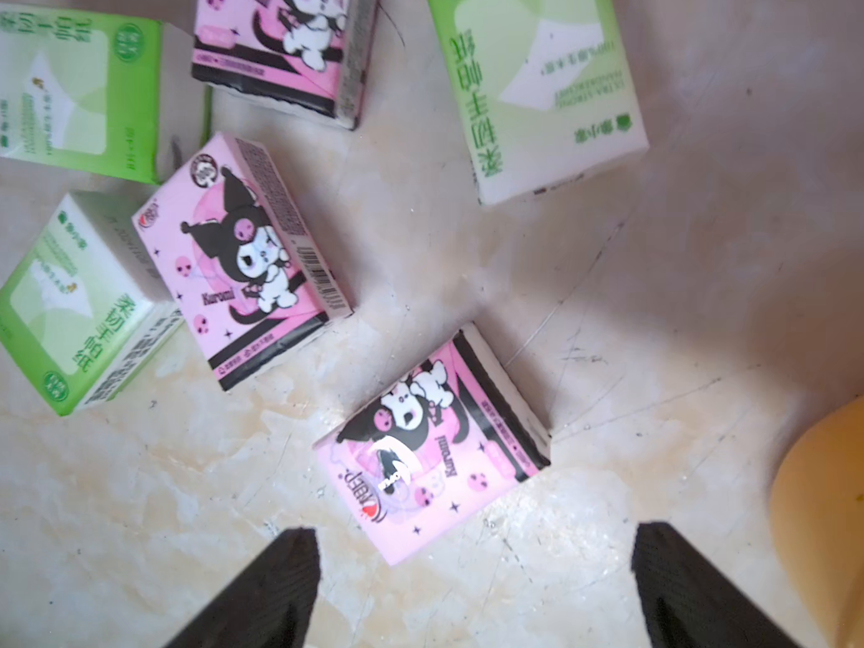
To get the green packet at (99, 101) out of the picture by the longest sideways route, do I slide it right or left?

right

If the image were mistakenly rotated 180 degrees, which side of centre would the green packet at (99, 101) land on, right or left?

right

